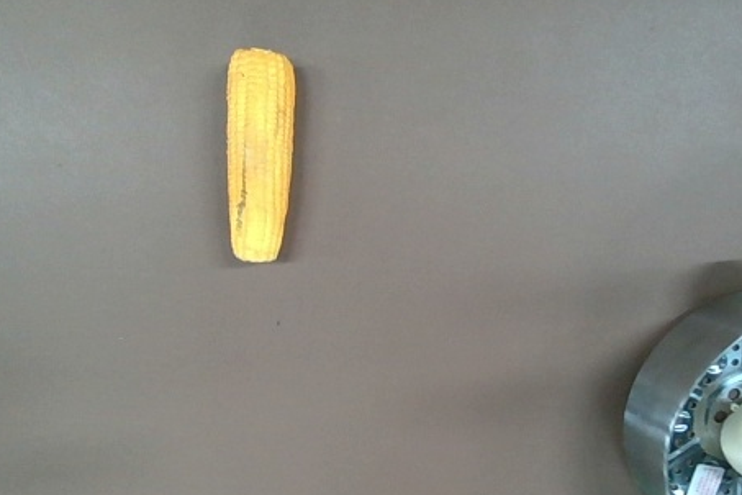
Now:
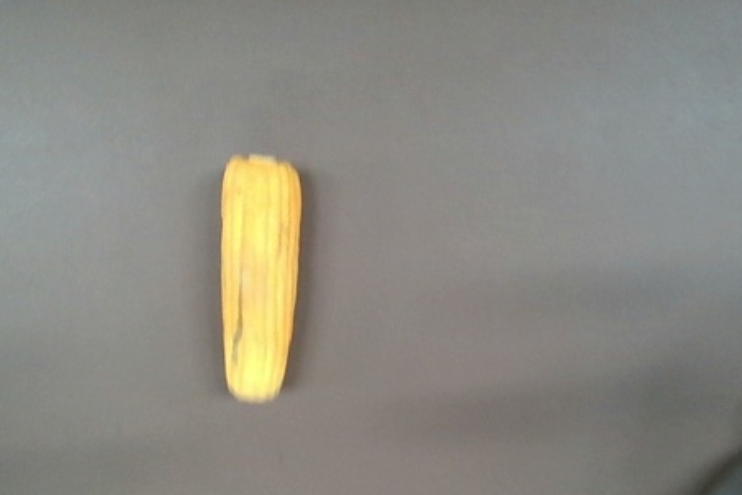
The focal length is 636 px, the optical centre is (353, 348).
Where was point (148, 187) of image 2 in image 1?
[162, 80]
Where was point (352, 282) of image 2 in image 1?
[340, 166]
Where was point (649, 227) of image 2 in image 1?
[595, 118]
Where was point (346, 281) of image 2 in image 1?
[334, 164]
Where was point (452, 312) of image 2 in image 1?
[426, 193]
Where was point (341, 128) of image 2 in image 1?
[329, 28]
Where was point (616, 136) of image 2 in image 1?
[567, 37]
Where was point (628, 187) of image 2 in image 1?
[577, 82]
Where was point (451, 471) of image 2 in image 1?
[425, 335]
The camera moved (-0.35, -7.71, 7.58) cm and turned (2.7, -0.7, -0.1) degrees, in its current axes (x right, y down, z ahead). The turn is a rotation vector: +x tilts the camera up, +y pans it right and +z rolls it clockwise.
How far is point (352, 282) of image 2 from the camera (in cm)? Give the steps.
Same point in image 1: (340, 166)
Lens distortion: small
Without the rotation = (340, 166) rotated by (-2.7, 0.7, 0.1) degrees = (348, 198)
Parallax in y = 198 - 282 = -84 px
Pixels from centre = 198 - 348 = -150 px
Depth = (focal length * move down - pixels from centre * move ahead) / parallax = (636 * (-7.71) - (-150) * 7.58) / (-84) = (-4903.56 - (-1137)) / (-84) = -3766.56 / (-84) = 44.8 cm
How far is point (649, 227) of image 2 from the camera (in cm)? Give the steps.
Same point in image 1: (595, 118)
Lens distortion: small
Without the rotation = (595, 118) rotated by (-2.7, 0.7, 0.1) degrees = (600, 151)
Parallax in y = 151 - 227 = -76 px
Pixels from centre = 151 - 348 = -197 px
Depth = (focal length * move down - pixels from centre * move ahead) / parallax = (636 * (-7.71) - (-197) * 7.58) / (-76) = (-4903.56 - (-1493.26)) / (-76) = -3410.3 / (-76) = 44.9 cm
